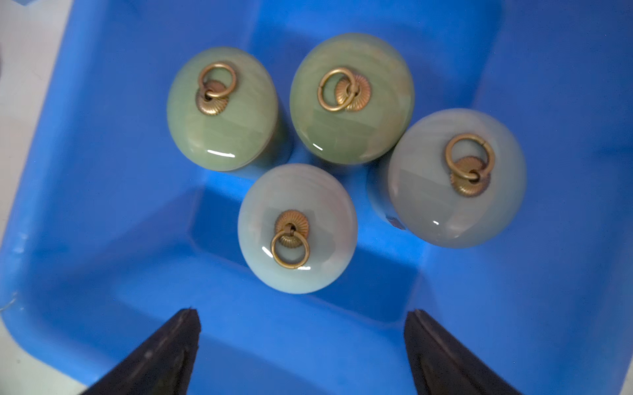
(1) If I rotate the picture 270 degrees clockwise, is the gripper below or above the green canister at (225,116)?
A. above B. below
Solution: A.
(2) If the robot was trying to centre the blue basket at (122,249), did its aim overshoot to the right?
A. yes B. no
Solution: A.
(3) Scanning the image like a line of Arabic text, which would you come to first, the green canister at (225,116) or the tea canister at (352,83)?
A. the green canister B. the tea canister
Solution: B.
